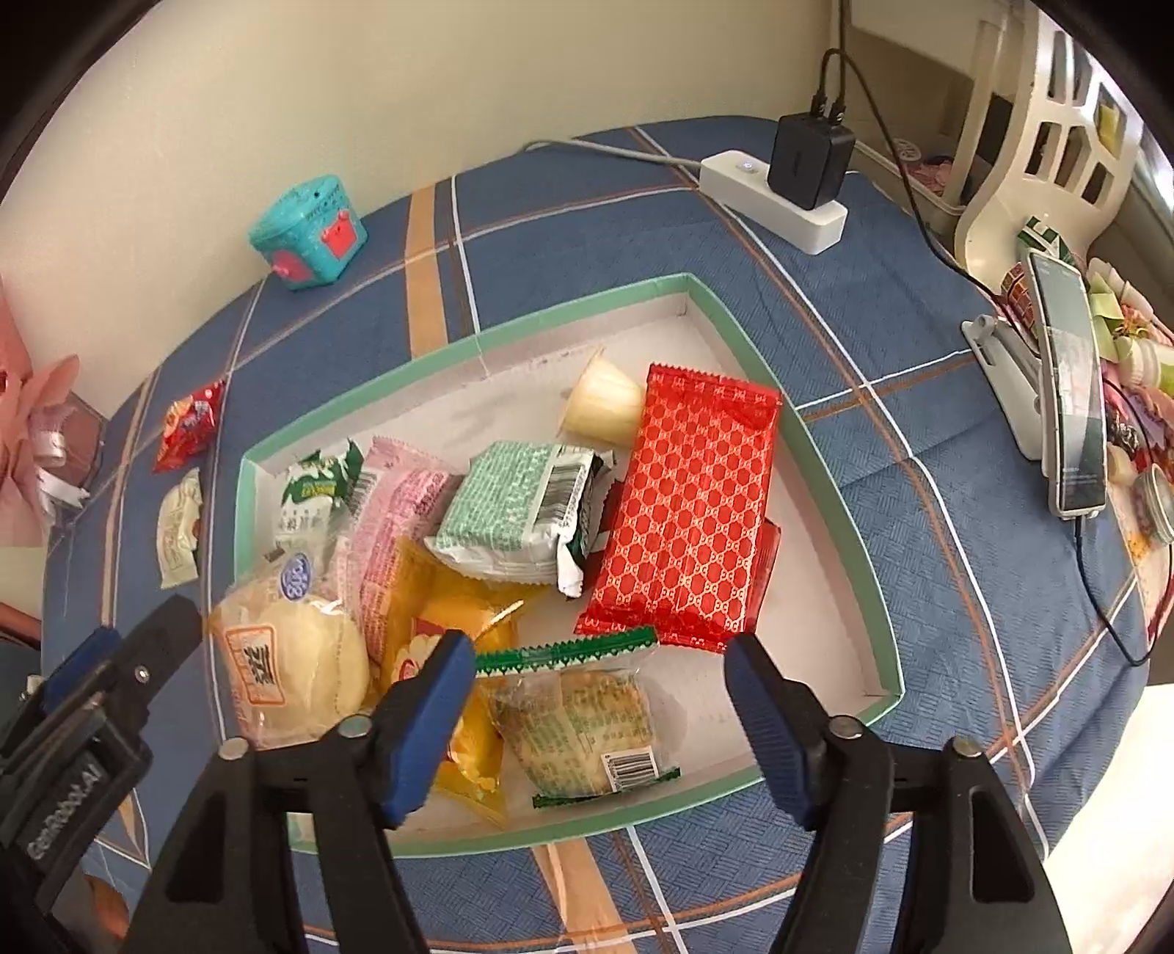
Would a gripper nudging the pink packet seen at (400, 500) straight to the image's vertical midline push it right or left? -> right
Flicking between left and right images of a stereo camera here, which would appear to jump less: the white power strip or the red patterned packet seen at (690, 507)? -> the white power strip
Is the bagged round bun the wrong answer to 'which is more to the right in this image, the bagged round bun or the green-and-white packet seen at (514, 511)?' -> yes
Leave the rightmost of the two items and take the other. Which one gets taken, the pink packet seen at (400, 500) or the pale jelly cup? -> the pink packet
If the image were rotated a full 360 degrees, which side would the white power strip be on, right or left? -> right
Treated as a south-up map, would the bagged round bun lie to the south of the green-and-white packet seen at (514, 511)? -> no
